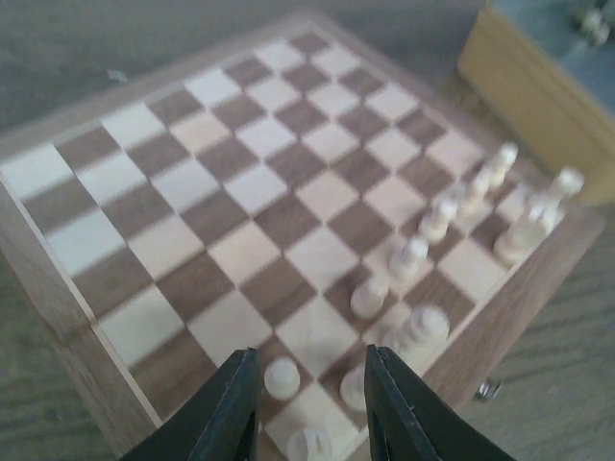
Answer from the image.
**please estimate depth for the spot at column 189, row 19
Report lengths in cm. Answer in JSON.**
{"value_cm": 35}

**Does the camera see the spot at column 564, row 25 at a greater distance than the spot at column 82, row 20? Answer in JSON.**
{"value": true}

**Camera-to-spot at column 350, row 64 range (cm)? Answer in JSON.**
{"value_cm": 29}

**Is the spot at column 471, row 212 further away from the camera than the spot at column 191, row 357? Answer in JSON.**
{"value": true}

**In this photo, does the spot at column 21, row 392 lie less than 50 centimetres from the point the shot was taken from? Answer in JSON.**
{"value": true}

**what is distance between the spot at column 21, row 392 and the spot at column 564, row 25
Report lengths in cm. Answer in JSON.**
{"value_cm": 55}

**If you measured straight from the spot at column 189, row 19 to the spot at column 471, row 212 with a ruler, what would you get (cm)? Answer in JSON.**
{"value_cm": 30}

